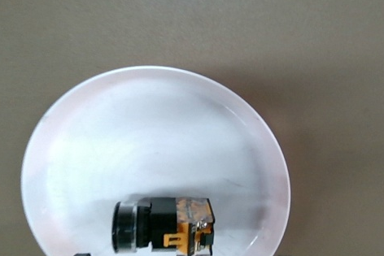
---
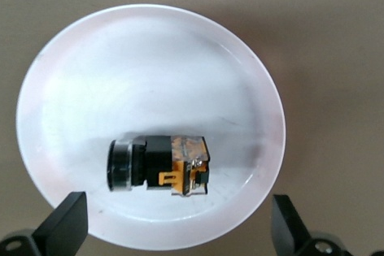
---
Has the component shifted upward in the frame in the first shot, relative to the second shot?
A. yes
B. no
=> B
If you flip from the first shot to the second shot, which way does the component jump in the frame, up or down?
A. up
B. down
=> A
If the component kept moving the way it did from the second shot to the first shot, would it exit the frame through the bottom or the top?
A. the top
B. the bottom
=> B
